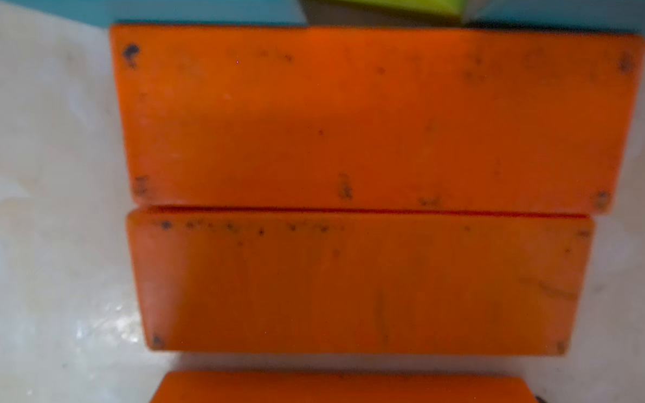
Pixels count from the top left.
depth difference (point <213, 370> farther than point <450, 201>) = 25 millimetres.
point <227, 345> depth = 75 millimetres.
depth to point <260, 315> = 73 millimetres.
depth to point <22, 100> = 80 millimetres.
